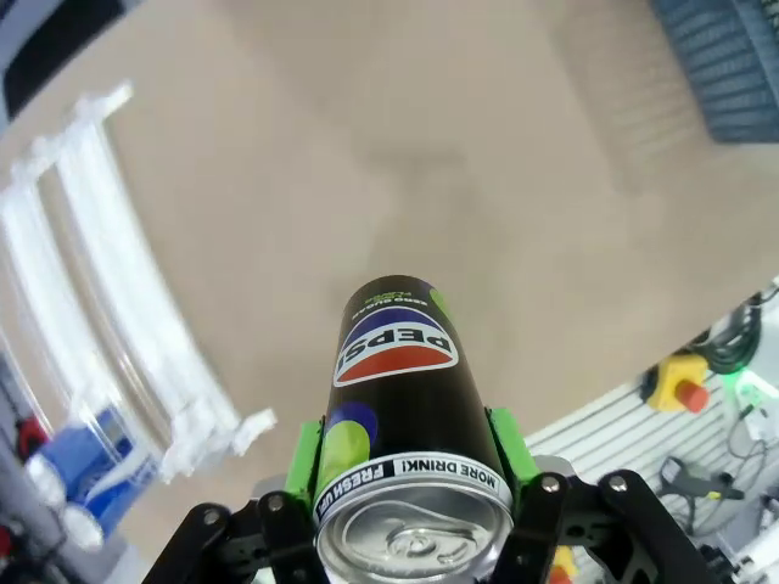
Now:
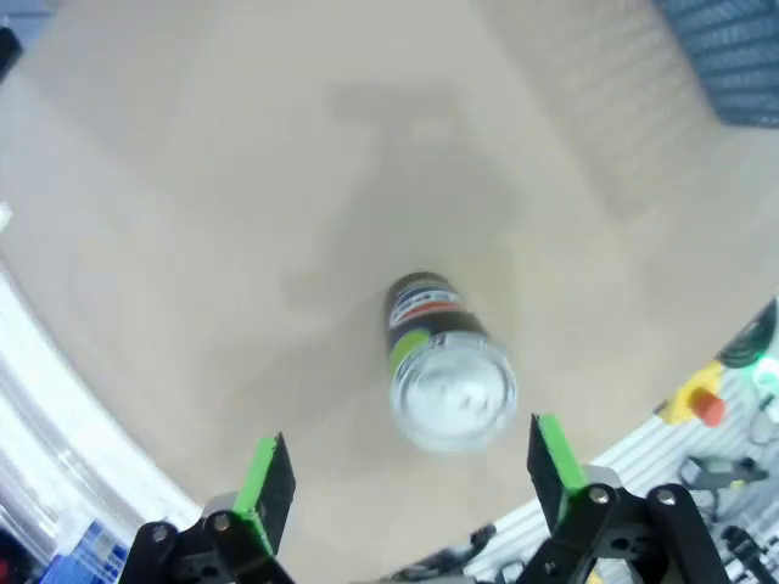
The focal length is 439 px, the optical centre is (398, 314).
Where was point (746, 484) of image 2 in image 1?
[723, 499]
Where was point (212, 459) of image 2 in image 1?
[258, 348]
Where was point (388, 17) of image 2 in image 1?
[476, 18]
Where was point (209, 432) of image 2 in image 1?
[264, 320]
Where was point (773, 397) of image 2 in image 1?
[752, 408]
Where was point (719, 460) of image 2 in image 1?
[699, 467]
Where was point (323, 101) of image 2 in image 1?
[420, 66]
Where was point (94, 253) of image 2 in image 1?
[203, 146]
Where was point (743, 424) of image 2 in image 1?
[723, 435]
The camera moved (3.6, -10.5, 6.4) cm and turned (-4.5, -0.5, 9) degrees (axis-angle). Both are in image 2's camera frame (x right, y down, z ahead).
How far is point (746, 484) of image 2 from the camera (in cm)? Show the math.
Match in image 1: (723, 499)
Lens distortion: too large to triangulate
Depth by eye ≈ 58.9 cm
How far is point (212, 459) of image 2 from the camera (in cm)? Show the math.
Match in image 1: (258, 348)
Lens distortion: too large to triangulate
Depth by eye ≈ 34.7 cm
